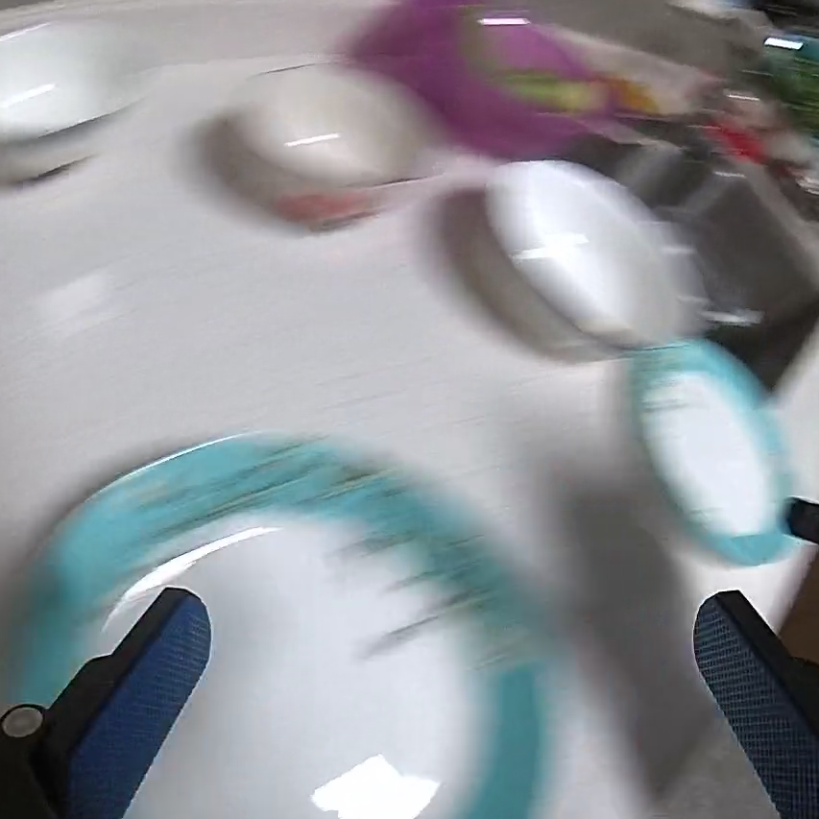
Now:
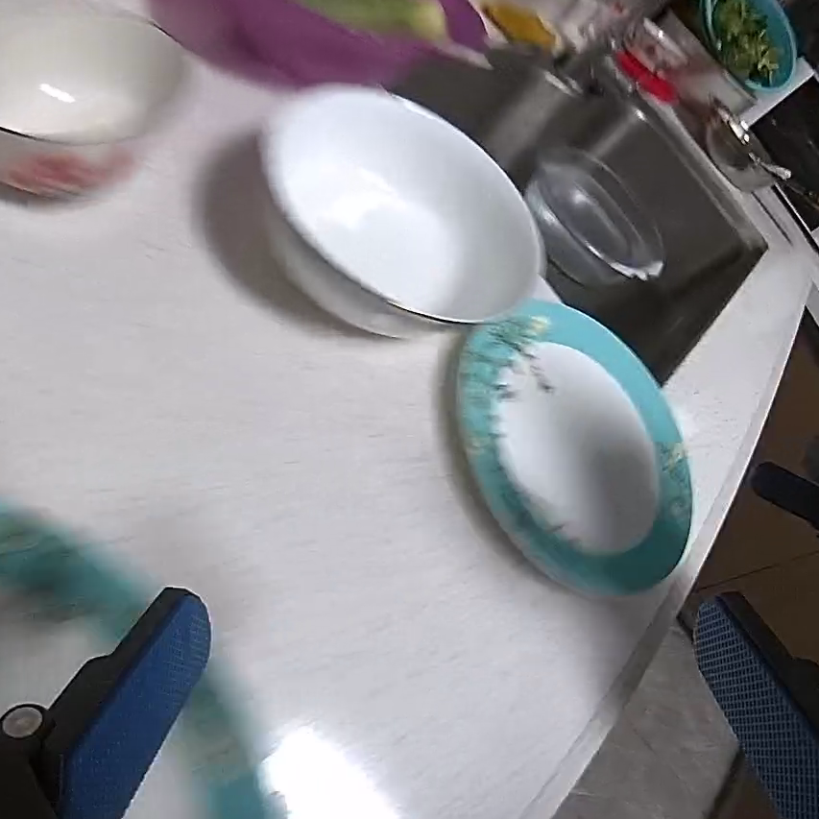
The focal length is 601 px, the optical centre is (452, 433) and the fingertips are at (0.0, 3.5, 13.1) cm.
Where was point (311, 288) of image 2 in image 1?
[522, 315]
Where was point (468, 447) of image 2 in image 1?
[640, 447]
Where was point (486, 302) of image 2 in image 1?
[647, 334]
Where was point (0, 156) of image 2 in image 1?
[277, 188]
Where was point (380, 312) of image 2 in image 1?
[572, 337]
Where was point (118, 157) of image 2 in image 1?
[372, 197]
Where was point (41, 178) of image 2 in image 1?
[312, 209]
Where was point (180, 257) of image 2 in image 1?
[427, 282]
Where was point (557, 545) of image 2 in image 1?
[707, 523]
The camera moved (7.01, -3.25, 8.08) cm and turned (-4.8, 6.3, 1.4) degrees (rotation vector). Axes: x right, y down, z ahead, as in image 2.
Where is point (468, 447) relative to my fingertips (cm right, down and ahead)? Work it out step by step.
Match in image 1: (640, 447)
Lens distortion: too large to triangulate
Depth by eye ~ 28.8 cm
Right of the camera = (x - centre x) * depth / focal length = (468 - 452) * 28.8 / 601 = 0.8 cm
Down from the camera = (y - centre y) * depth / focal length = (447 - 433) * 28.8 / 601 = 0.7 cm
From the fingertips = (right, down, depth) - fingertips = (0.8, 0.7, 28.8) - (0.0, 3.5, 13.1) = (0.8, -2.8, 15.7) cm
If I closed now, would that point be between the fingertips? no
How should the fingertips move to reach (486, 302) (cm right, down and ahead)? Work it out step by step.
Match in image 1: (647, 334)
Lens distortion: too large to triangulate
Depth by eye ~ 32.6 cm
Right of the camera = (x - centre x) * depth / focal length = (486 - 452) * 32.6 / 601 = 1.8 cm
Down from the camera = (y - centre y) * depth / focal length = (302 - 433) * 32.6 / 601 = -7.1 cm
From the fingertips = (right, down, depth) - fingertips = (1.8, -7.1, 32.6) - (0.0, 3.5, 13.1) = (1.8, -10.6, 19.5) cm
If I closed now, would that point be between the fingertips? no
